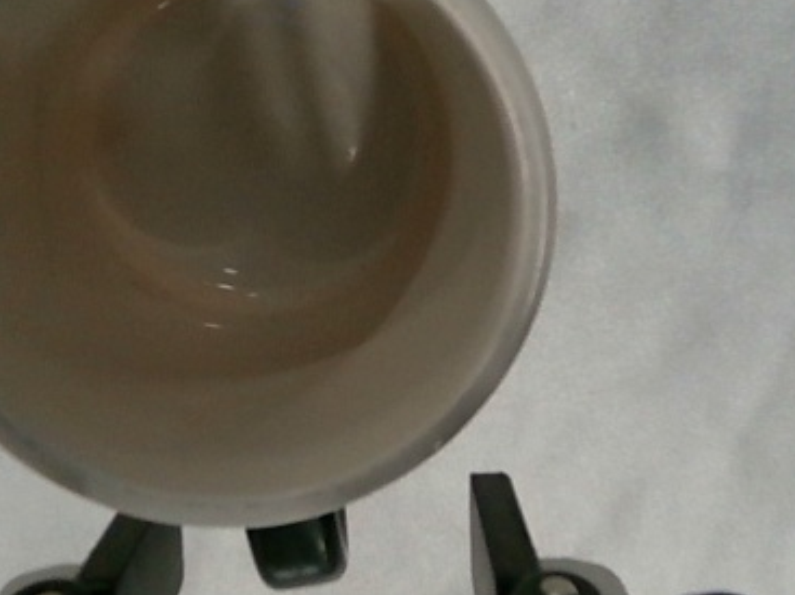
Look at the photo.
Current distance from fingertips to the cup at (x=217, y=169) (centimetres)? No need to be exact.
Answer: 8
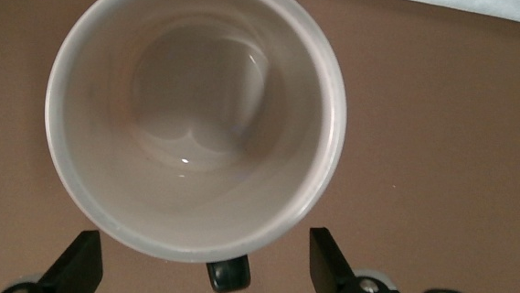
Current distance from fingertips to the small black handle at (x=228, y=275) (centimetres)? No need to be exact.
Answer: 3
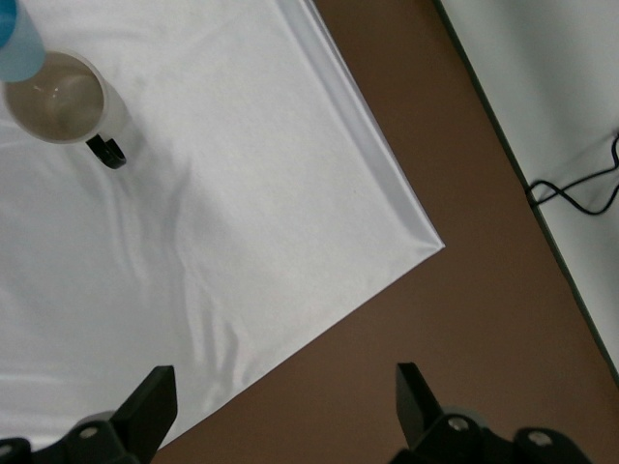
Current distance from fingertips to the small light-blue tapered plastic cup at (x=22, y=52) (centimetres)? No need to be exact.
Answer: 38
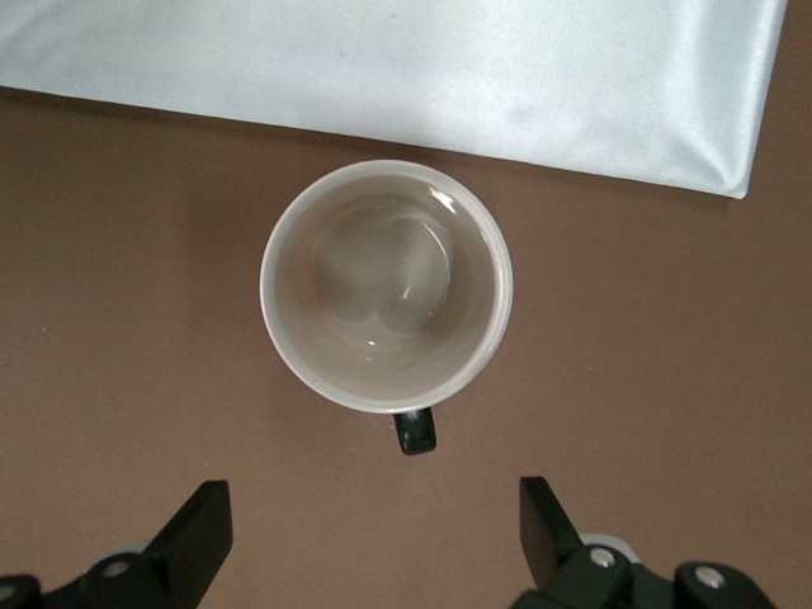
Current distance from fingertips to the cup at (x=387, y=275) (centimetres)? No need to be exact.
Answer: 13
